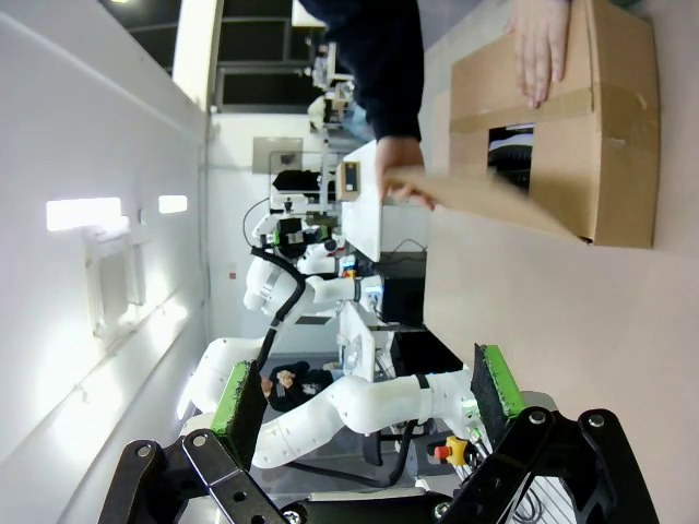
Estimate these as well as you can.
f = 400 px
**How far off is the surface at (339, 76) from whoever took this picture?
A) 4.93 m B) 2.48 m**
A

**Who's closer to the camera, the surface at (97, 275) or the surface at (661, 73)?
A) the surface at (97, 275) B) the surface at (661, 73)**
B

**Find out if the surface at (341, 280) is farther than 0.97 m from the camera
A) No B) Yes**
B

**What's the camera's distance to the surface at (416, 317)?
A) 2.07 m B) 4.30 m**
A

